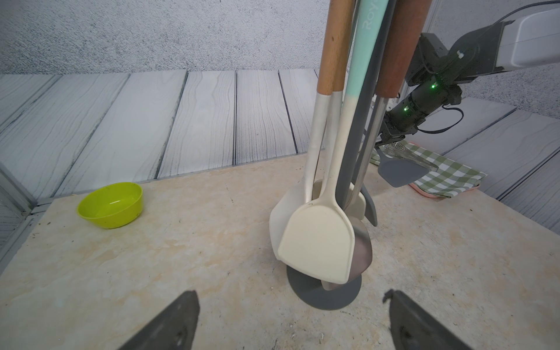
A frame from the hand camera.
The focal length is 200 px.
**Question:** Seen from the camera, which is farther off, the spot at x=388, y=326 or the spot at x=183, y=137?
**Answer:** Probably the spot at x=183, y=137.

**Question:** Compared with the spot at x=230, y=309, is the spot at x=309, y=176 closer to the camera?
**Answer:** yep

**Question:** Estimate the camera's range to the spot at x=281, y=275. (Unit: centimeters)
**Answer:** Roughly 35.0 centimetres from the viewpoint.

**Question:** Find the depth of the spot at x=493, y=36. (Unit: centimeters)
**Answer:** Estimated at 27.1 centimetres.

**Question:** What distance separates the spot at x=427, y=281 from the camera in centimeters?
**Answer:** Roughly 35.7 centimetres.

